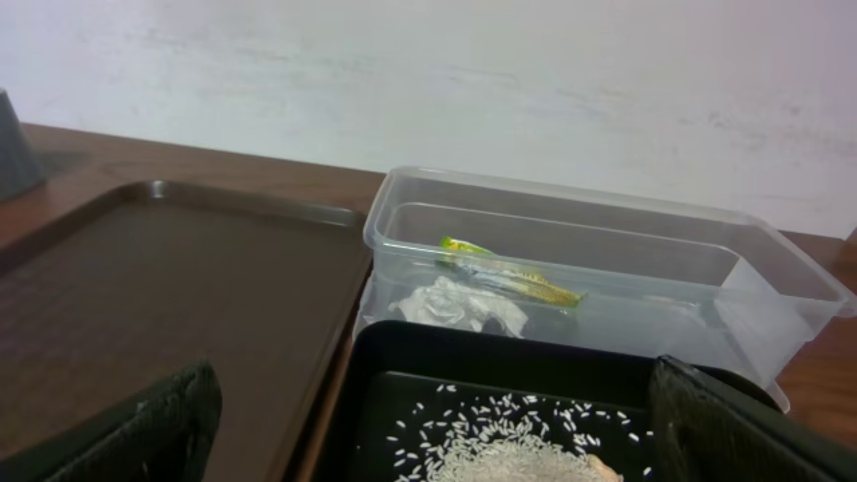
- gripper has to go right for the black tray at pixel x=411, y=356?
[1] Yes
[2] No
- [2] No
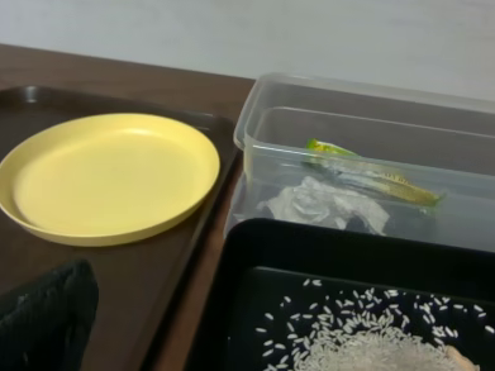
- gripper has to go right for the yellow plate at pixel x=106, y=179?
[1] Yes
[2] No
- [2] No
